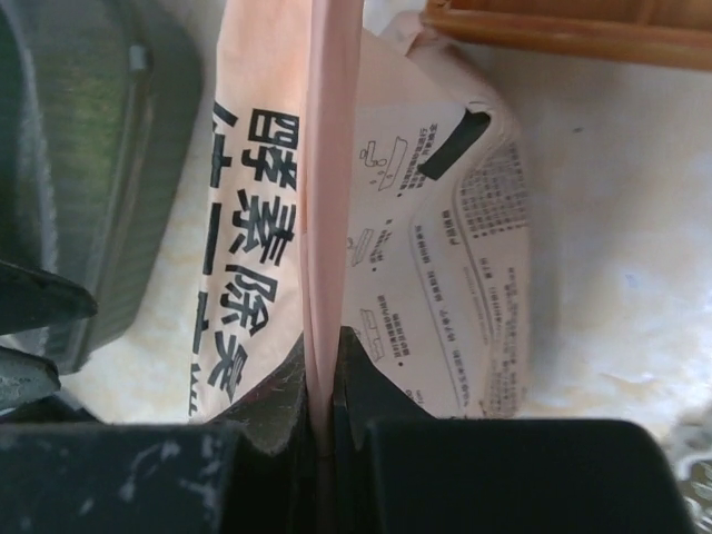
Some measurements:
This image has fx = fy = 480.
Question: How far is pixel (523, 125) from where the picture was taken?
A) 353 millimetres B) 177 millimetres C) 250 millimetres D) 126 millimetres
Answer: C

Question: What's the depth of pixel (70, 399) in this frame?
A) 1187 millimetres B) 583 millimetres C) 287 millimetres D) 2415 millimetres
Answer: B

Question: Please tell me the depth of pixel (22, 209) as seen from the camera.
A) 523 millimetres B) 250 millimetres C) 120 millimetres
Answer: A

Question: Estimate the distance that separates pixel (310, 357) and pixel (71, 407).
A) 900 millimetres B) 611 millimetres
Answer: B

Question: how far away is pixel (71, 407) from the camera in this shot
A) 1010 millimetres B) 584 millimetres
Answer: B

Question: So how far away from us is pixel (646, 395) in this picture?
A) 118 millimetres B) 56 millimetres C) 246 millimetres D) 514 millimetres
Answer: C

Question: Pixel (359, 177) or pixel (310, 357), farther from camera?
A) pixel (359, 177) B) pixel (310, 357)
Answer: A

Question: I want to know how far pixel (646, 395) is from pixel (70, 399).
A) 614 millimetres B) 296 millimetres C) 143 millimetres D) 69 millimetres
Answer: A

